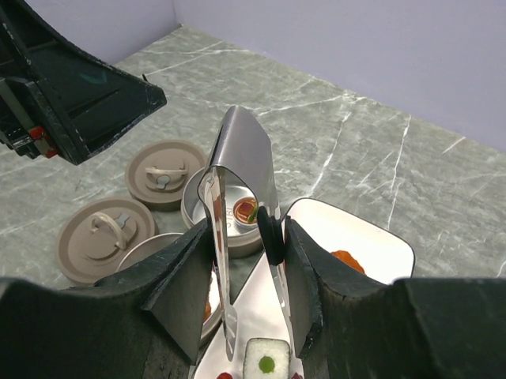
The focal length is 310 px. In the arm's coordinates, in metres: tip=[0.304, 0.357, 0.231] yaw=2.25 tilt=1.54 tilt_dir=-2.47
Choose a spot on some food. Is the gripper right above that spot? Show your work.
Food: at (267, 355)
Spot straight below the gripper: (247, 226)
Offset right in the picture ≈ 0.013 m
Offset up in the picture ≈ -0.025 m
Picture right, in the arm's axes = (cos(yaw), sin(yaw)) = (cos(2.25), sin(2.25)) = (-0.628, 0.778)
Picture up, in the arm's axes = (-sin(yaw), cos(yaw)) = (-0.778, -0.628)
Move = offset right × picture right + offset up × picture up = 0.013 × (-0.628, 0.778) + (-0.025) × (-0.778, -0.628) = (0.011, 0.026) m
Goal = tip + move = (0.304, 0.357) + (0.011, 0.026) = (0.315, 0.383) m
Length of the move = √(0.011² + 0.026²) = 0.028 m
Lined up (within 0.02 m)? 0.028 ≥ 0.02, so no
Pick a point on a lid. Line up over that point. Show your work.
Lid: at (159, 171)
Spot straight below the gripper: (247, 226)
Offset right in the picture ≈ -0.124 m
Offset up in the picture ≈ 0.185 m
Picture right, in the arm's axes = (cos(yaw), sin(yaw)) = (cos(2.25), sin(2.25)) = (-0.628, 0.778)
Picture up, in the arm's axes = (-sin(yaw), cos(yaw)) = (-0.778, -0.628)
Move = offset right × picture right + offset up × picture up = -0.124 × (-0.628, 0.778) + 0.185 × (-0.778, -0.628) = (-0.066, -0.213) m
Goal = tip + move = (0.304, 0.357) + (-0.066, -0.213) = (0.238, 0.144) m
Length of the move = √((-0.066)² + (-0.213)²) = 0.223 m
Already lined up (within 0.02 m)? 0.223 ≥ 0.02, so no
